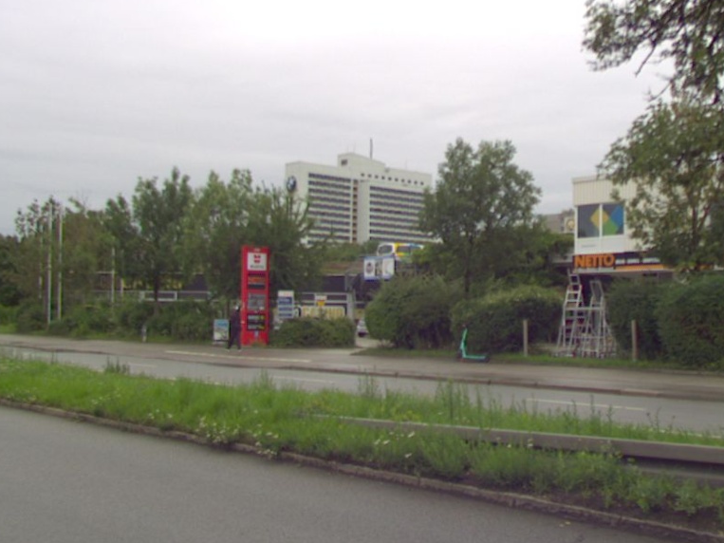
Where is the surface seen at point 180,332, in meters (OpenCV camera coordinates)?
(-8.68, 2.87, 45.77)

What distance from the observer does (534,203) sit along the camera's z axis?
3313 cm

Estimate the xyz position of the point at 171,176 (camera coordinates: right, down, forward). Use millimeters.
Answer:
(-10270, -4988, 51629)

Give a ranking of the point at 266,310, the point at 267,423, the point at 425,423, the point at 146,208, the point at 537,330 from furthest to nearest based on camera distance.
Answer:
the point at 146,208 > the point at 266,310 > the point at 537,330 > the point at 267,423 > the point at 425,423

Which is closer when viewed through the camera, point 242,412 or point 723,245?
point 242,412

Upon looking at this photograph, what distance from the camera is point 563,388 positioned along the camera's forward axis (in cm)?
2186

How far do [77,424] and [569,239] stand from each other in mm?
40985

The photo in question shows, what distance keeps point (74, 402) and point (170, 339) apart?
3684 centimetres

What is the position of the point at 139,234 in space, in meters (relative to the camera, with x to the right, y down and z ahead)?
(-11.49, -1.82, 49.79)

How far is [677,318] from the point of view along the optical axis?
25.1 metres

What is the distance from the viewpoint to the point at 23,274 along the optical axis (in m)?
72.7

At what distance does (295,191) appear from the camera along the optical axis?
4475cm

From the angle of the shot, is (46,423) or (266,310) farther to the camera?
(266,310)

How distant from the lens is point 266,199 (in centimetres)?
4448

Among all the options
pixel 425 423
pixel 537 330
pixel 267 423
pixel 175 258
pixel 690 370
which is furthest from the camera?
pixel 175 258

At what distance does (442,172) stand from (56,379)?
66.6 ft

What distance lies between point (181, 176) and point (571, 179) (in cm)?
2011

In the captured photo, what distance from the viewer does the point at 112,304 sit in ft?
182

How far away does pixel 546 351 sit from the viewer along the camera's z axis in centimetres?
3154

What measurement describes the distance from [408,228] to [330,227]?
502 inches

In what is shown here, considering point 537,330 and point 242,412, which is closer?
point 242,412

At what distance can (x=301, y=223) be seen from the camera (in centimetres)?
4440

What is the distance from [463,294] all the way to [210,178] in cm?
1747
